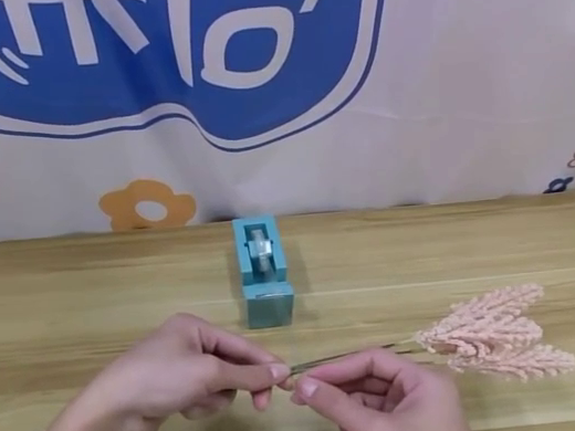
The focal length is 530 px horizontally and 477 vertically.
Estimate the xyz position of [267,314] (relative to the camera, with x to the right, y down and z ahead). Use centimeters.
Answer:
(-1.8, 9.9, 47.3)

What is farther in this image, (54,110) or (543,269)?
(543,269)

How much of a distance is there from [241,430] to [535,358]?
234 mm

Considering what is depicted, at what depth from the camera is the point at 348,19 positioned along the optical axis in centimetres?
47.3

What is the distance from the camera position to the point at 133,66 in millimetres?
467

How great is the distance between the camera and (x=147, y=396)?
29.5 cm

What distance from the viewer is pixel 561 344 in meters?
0.504

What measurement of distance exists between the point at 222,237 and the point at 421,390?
332mm

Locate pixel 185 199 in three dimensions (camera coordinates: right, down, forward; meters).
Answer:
(-0.113, -0.019, 0.583)

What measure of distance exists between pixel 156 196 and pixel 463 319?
343 mm

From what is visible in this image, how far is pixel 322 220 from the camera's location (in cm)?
62.6

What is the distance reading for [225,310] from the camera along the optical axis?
20.21 inches

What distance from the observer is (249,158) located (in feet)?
1.832

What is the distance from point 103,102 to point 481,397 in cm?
43.5

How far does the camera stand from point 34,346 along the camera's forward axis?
1.545 feet

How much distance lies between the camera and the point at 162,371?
0.306 metres

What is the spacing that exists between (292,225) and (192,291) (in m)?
0.150

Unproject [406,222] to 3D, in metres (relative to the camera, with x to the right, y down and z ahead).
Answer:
(0.136, 0.010, 0.635)

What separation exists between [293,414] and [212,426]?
0.070 m

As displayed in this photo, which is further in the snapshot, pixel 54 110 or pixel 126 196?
pixel 126 196
